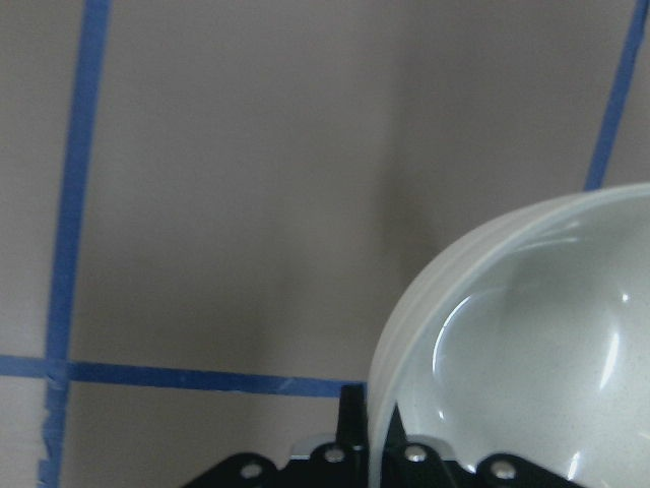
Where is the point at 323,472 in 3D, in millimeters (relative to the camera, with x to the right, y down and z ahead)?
(-1, 51, 107)

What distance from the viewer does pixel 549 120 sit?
0.746 ft

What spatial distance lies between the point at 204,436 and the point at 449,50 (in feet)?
0.704

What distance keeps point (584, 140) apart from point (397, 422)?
179 millimetres

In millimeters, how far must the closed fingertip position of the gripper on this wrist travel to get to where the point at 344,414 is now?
25

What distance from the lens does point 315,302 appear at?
0.225 metres

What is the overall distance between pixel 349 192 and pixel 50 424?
0.174 metres

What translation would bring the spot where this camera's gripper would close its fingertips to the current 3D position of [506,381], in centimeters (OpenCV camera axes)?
(6.5, 0.1, 4.3)

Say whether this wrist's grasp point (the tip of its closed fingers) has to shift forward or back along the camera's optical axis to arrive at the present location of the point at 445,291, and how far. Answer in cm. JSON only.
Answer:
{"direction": "back", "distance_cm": 3.5}

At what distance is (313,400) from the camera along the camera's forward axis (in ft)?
0.768

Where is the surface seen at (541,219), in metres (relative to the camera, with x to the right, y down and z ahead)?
(0.060, -0.007, 0.131)

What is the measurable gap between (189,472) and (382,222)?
154 mm

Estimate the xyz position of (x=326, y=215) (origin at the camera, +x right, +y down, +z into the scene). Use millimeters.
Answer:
(-1, -14, 217)

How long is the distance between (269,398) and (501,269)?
0.125 metres

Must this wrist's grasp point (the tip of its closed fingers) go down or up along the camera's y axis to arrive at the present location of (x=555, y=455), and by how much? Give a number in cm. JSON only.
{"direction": "down", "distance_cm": 3.4}

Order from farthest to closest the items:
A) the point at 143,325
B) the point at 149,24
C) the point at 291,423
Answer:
1. the point at 291,423
2. the point at 143,325
3. the point at 149,24

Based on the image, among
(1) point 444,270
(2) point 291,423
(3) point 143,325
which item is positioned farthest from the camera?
(2) point 291,423

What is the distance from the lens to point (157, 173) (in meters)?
0.202

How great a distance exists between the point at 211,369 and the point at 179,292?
0.133ft

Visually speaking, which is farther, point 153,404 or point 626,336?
point 153,404

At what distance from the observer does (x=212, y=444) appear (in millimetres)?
230

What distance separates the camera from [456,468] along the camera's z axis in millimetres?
113

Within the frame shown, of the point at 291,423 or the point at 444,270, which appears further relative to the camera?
the point at 291,423

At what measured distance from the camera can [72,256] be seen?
203 mm

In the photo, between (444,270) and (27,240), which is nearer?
(444,270)

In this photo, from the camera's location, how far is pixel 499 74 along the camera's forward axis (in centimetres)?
21.9

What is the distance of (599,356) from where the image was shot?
0.203 m
